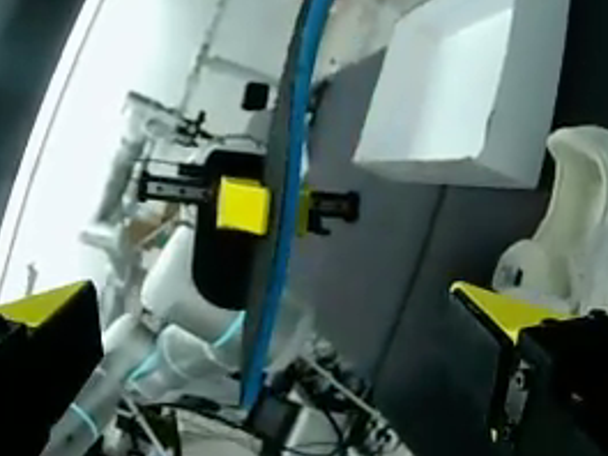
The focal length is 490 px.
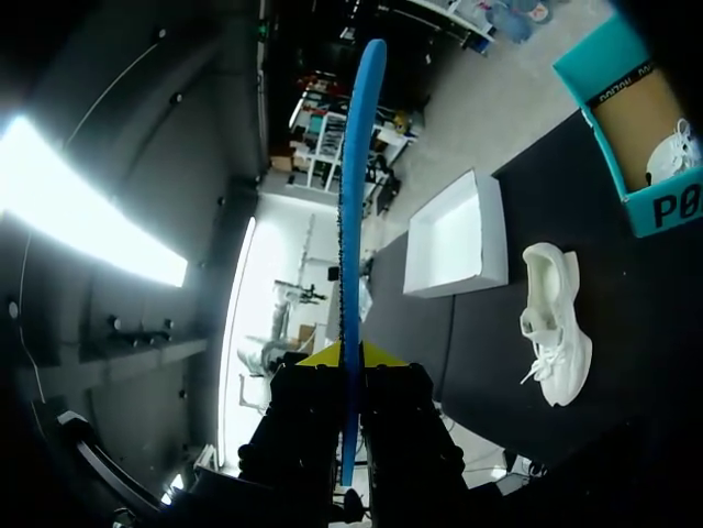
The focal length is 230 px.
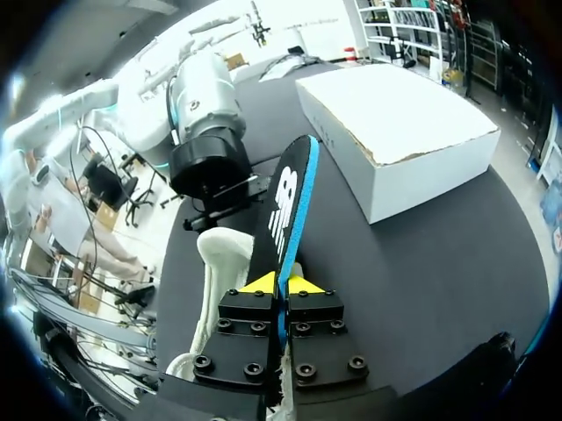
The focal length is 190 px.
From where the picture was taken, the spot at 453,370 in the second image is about 57 cm away.
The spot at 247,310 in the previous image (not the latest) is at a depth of 449 cm.
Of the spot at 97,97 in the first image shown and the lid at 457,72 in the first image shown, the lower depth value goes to the lid at 457,72 in the first image shown.
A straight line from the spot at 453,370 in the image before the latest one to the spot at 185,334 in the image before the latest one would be 485 cm long.
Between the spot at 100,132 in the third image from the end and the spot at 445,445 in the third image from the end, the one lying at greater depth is the spot at 100,132 in the third image from the end.
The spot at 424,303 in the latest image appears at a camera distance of 14 cm.
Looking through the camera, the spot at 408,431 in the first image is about 64 cm away.
